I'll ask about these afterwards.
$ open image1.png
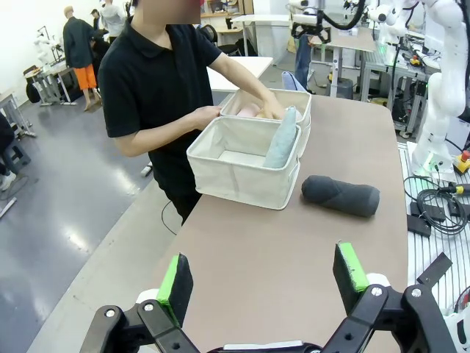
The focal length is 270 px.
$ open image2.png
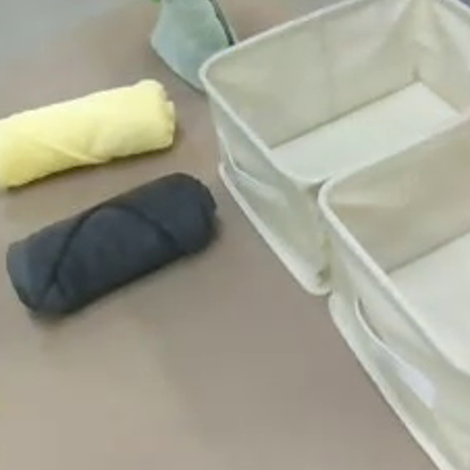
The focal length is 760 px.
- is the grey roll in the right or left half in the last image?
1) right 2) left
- 2)
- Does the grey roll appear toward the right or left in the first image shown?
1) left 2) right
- 2)
